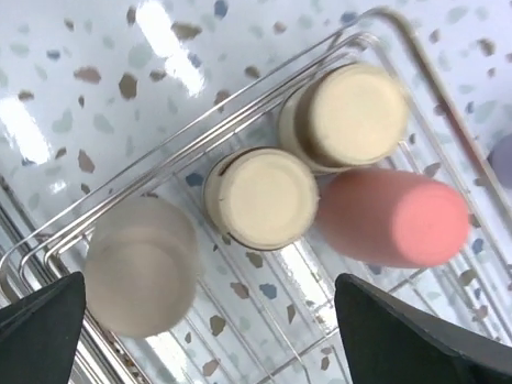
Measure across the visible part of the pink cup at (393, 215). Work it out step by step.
Physical span ≈ 6.2 cm
Endpoints: (388, 266), (399, 172)
Apparent span = √((399 − 388)² + (266 − 172)²) = 95 px
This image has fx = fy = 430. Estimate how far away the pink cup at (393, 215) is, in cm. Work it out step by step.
Distance = focal length × physical span ÷ apparent span = 430 × 6.2 ÷ 95 = 28.1 cm
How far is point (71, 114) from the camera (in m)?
0.362
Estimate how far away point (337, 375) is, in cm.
41.5
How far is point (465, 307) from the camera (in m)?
0.422
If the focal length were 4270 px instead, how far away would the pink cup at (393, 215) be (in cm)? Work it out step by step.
Distance = focal length × physical span ÷ apparent span = 4270 × 6.2 ÷ 95 = 278.7 cm
